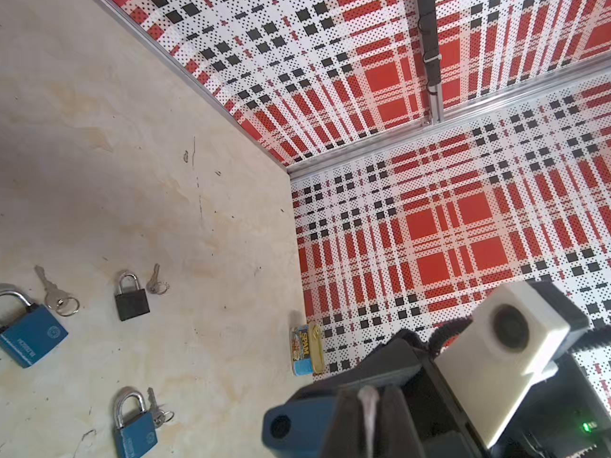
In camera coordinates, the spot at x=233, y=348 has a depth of 55.6 cm.
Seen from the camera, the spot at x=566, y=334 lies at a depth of 12.5 cm.
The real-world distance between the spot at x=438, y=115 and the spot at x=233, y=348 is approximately 69.7 cm.
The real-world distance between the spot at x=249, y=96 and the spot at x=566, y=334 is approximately 74.9 cm.
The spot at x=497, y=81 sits 73.2 cm from the camera.
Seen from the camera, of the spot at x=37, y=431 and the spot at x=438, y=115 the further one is the spot at x=438, y=115.
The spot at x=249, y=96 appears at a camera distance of 75.8 cm.
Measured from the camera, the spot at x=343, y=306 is 84.8 cm away.
